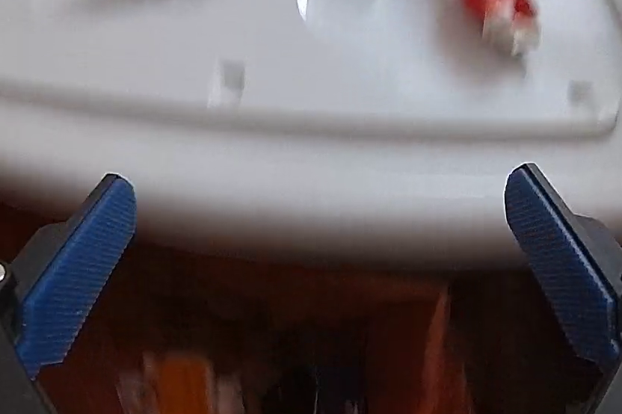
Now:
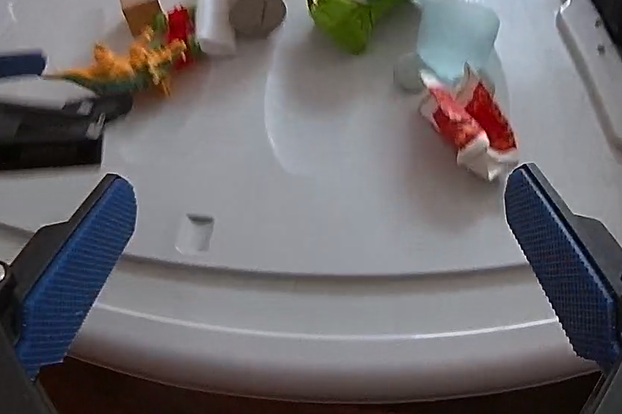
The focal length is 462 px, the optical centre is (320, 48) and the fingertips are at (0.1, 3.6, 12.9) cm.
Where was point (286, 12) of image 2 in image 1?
out of view
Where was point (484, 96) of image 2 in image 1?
out of view
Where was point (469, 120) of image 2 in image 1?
out of view
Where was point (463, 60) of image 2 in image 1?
out of view
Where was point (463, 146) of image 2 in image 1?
[488, 21]
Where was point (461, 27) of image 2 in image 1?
out of view
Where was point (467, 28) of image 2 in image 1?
out of view
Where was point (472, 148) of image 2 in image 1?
[496, 23]
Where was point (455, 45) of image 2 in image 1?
out of view
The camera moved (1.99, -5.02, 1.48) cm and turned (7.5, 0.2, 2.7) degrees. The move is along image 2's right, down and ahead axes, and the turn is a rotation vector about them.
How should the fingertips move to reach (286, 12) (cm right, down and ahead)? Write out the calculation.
In image 1: out of view, so can't triangulate
Depth by eye ≈ 38.5 cm
Right of the camera = (x - centre x) * depth / focal length = (286 - 320) * 38.5 / 462 = -2.8 cm
Down from the camera = (y - centre y) * depth / focal length = (12 - 48) * 38.5 / 462 = -3.0 cm
Offset = (right, down, depth) - fingertips = (-2.8, -3.0, 38.5) - (0.1, 3.6, 12.9) = (-2.9, -6.6, 25.6) cm
Between the fingers? no
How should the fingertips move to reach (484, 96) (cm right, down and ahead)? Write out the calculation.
In image 1: out of view, so can't triangulate
Depth by eye ≈ 28.9 cm
Right of the camera ≈ 10.8 cm
Down from the camera ≈ 3.1 cm
Offset = (right, down, depth) - fingertips = (10.8, 3.1, 28.9) - (0.1, 3.6, 12.9) = (10.7, -0.5, 16.0) cm
Between the fingers? no
